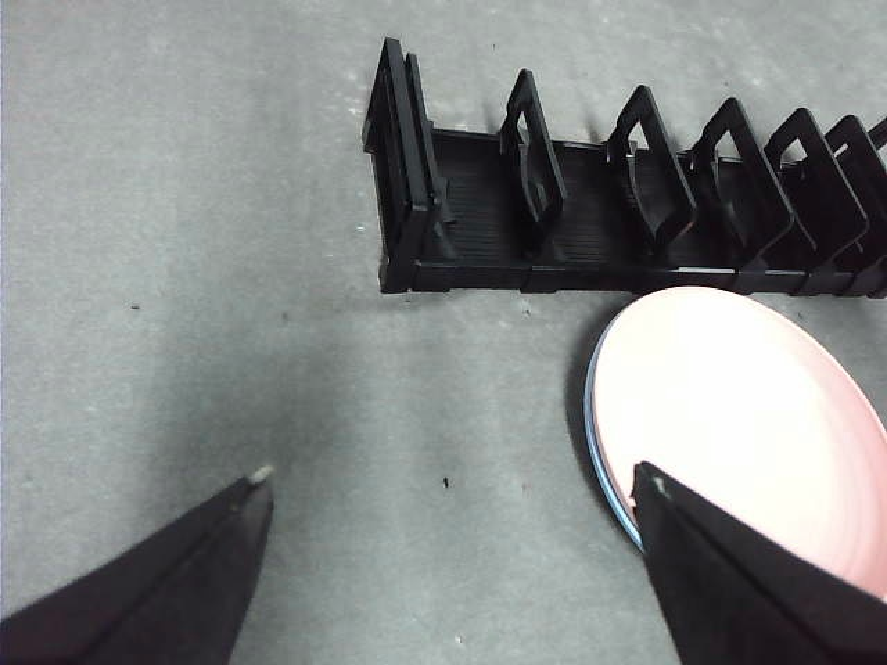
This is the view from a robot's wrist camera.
How much approach distance remains between the fingertips and the pink plate at (x=749, y=431)?
1: 56.7 centimetres
2: 86.9 centimetres
3: 37.0 centimetres
4: 24.1 centimetres
4: 24.1 centimetres

Work out how far left or right the pink plate at (x=749, y=431) is from the claw.
1: 18.2 centimetres to the left
2: 18.2 centimetres to the right
2: 18.2 centimetres to the right

